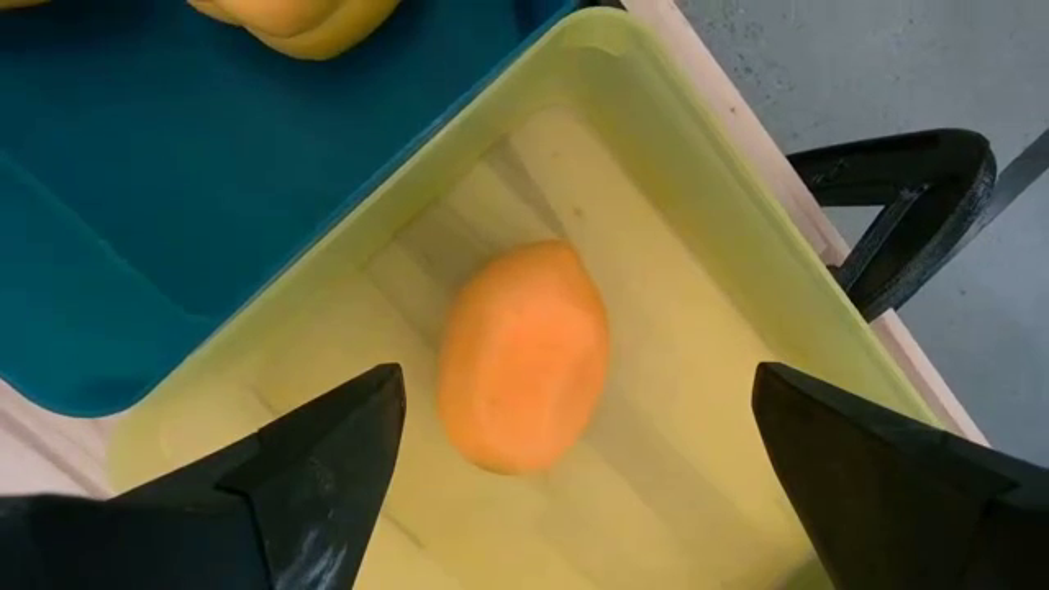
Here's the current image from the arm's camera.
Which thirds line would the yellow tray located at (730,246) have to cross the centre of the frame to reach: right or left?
left
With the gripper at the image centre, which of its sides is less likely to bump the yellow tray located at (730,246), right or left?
left
